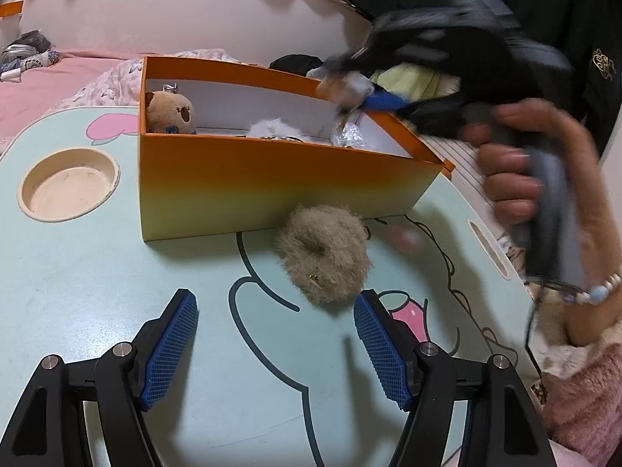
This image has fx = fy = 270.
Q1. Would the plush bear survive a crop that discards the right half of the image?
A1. yes

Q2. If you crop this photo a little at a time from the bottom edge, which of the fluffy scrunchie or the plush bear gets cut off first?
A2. the fluffy scrunchie

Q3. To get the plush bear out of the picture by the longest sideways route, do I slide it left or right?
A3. right

